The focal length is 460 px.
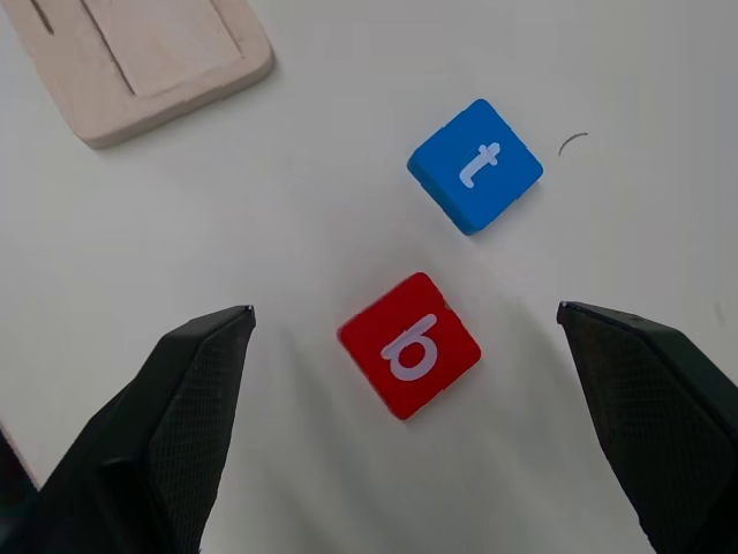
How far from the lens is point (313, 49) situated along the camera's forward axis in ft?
0.487

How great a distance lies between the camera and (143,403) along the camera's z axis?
0.206ft

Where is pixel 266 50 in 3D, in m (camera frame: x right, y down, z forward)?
(-0.030, -0.071, 0.142)

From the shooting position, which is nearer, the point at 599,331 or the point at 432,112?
the point at 599,331

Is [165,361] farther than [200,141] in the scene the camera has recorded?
No

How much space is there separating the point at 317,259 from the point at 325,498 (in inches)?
2.84

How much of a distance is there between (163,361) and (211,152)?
0.286 feet

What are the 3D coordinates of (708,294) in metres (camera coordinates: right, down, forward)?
(0.126, 0.007, 0.166)

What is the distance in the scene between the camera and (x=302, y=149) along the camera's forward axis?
0.476 feet

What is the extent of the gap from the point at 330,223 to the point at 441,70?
0.219 feet

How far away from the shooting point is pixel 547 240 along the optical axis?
0.158 meters

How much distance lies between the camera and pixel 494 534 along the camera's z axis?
145mm

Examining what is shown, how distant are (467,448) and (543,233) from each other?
0.077 metres

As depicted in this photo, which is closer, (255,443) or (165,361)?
(165,361)

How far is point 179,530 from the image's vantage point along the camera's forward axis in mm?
63

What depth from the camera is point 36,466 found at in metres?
0.125

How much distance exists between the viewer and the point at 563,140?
0.533 ft

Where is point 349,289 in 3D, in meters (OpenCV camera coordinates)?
(-0.004, 0.004, 0.143)

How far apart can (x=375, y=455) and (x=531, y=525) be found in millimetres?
57

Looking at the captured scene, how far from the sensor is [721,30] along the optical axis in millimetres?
180

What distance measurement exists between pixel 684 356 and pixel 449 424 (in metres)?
0.084
